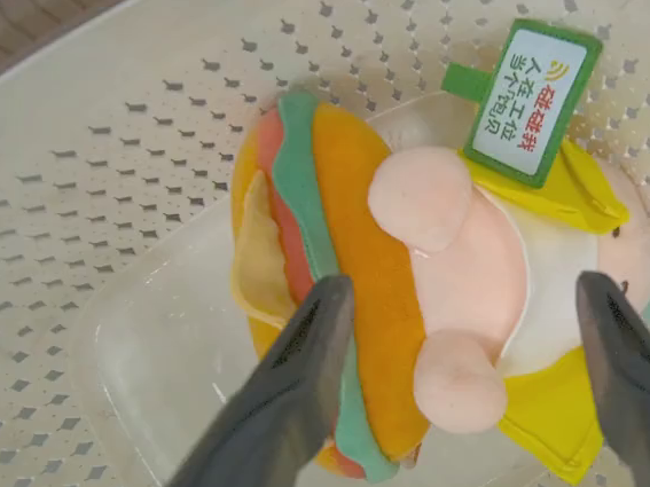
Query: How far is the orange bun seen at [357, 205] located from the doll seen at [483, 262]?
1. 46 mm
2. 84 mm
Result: 1.
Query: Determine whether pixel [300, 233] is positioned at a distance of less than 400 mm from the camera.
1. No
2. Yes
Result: 2.
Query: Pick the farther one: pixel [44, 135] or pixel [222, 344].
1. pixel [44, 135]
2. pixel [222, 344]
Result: 2.
